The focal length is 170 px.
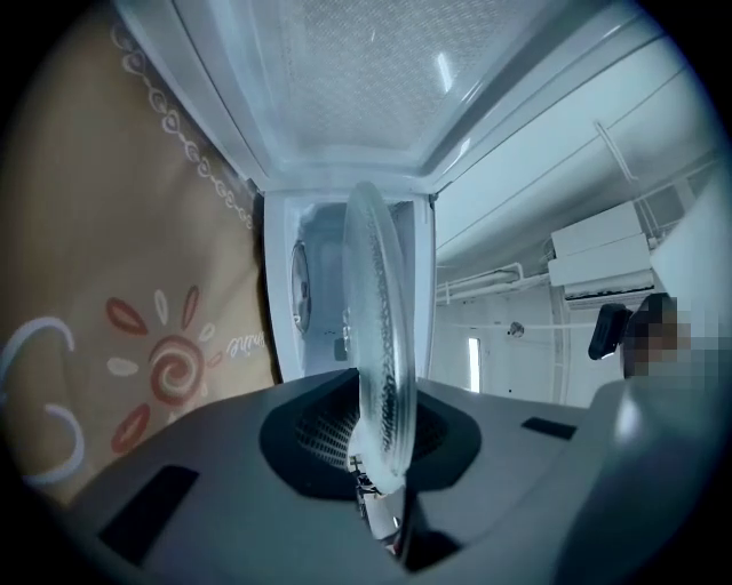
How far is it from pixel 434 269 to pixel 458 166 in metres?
0.14

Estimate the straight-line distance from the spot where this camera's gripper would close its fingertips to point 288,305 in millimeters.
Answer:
153

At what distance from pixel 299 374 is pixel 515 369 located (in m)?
3.54

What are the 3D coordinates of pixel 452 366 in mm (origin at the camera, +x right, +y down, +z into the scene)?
(1999, 1829, 3659)

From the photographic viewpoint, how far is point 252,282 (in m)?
0.19

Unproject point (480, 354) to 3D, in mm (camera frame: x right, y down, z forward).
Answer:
(1788, 1039, 2352)

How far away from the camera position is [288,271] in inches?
8.13

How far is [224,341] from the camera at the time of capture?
12.8cm

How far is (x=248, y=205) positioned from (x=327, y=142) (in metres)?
0.13

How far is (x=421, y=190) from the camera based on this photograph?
198mm

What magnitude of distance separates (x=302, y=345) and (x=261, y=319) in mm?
85

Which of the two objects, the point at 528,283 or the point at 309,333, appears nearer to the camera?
the point at 309,333

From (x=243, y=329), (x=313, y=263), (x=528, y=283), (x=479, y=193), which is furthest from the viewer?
(x=528, y=283)

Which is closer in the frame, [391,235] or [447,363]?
[391,235]

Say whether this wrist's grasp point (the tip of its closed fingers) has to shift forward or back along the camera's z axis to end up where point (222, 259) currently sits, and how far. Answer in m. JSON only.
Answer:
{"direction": "forward", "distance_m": 0.023}

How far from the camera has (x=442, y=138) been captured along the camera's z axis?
0.11m

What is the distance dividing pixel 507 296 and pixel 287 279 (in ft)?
11.37

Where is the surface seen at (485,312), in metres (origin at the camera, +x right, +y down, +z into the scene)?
(2.343, 0.459, 3.040)

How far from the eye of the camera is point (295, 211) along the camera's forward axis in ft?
0.77

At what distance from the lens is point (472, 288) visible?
2.40m

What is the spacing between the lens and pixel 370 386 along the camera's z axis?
9.4 centimetres

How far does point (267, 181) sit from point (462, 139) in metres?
0.20

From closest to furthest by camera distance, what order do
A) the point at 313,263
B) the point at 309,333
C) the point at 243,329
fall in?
the point at 243,329 → the point at 309,333 → the point at 313,263

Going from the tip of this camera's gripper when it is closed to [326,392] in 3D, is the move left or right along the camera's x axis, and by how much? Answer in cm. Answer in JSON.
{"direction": "left", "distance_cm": 2.9}

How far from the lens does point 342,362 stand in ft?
1.00

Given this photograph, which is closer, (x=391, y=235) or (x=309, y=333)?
(x=391, y=235)

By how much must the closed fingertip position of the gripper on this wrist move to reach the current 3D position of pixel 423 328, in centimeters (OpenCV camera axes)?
(7.7, 0.6, 14.2)
